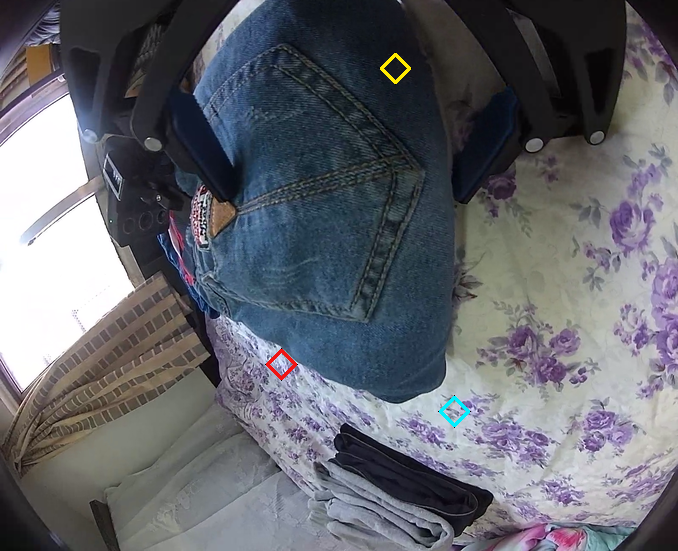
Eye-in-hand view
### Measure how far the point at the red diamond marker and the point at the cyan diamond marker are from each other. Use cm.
36.3

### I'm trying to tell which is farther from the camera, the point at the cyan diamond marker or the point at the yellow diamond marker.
point at the cyan diamond marker

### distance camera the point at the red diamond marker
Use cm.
46.5

